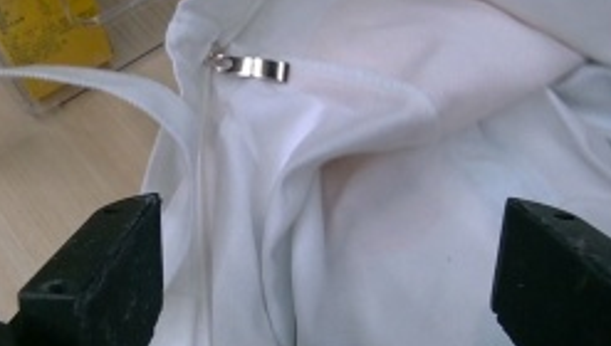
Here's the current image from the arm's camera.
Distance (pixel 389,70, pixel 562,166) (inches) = 3.4
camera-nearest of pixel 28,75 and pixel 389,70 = pixel 28,75
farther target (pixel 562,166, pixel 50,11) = pixel 562,166
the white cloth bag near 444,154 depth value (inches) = 9.1
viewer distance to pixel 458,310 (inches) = 8.0
